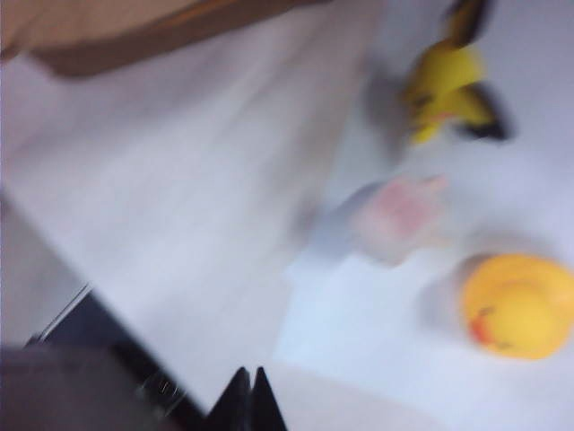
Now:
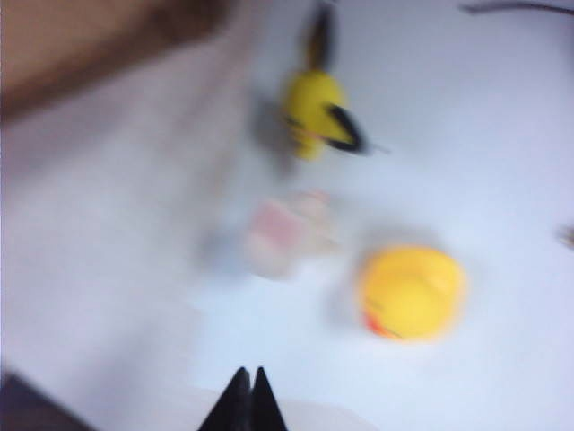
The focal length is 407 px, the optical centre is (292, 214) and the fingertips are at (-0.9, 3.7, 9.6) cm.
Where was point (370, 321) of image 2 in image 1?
[474, 329]
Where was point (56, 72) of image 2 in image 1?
[183, 14]
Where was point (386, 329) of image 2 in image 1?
[494, 339]
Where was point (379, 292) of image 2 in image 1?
[490, 299]
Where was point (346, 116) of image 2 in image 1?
[488, 96]
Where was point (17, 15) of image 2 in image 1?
out of view
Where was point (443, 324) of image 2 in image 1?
[557, 346]
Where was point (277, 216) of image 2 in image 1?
[399, 197]
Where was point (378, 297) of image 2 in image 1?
[488, 305]
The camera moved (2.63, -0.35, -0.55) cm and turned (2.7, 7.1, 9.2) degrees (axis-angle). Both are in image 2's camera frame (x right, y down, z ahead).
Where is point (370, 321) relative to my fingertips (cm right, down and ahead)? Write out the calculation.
In image 1: (474, 329)
Lens distortion: small
With the camera's turn undone = (474, 329) rotated by (-2.7, -7.1, -9.2) degrees = (435, 318)
Shift in x = 435 - 370 = 65 px
Pixels from centre = 435 - 292 = 143 px
Depth = (focal length · move right - pixels from centre · move ahead) / shift = (407 · 2.63 - 143 · (-0.55)) / 65 = (1070.41 - (-78.65)) / 65 = 1149.06 / 65 = 17.7 cm
Right of the camera = (x - centre x) · depth / focal length = (370 - 292) · 17.7 / 407 = 3.4 cm
Down from the camera = (y - centre y) · depth / focal length = (321 - 214) · 17.7 / 407 = 4.7 cm
Offset = (right, down, depth) - fingertips = (3.4, 4.7, 17.7) - (-0.9, 3.7, 9.6) = (4.3, 1.0, 8.1) cm
Between the fingers? no
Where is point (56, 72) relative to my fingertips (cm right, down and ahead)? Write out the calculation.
In image 1: (183, 14)
Lens distortion: small
With the camera's turn undone = (183, 14) rotated by (-2.7, -7.1, -9.2) degrees = (99, 53)
Shift in x = 99 - 56 = 43 px
Pixels from centre = 99 - 292 = -193 px
Depth = (focal length · move right - pixels from centre · move ahead) / shift = (407 · 2.63 - (-193) · (-0.55)) / 43 = (1070.41 - 106.15) / 43 = 964.26 / 43 = 22.4 cm
Right of the camera = (x - centre x) · depth / focal length = (56 - 292) · 22.4 / 407 = -13.0 cm
Down from the camera = (y - centre y) · depth / focal length = (72 - 214) · 22.4 / 407 = -7.8 cm
Offset = (right, down, depth) - fingertips = (-13.0, -7.8, 22.4) - (-0.9, 3.7, 9.6) = (-12.1, -11.5, 12.8) cm
Between the fingers? no
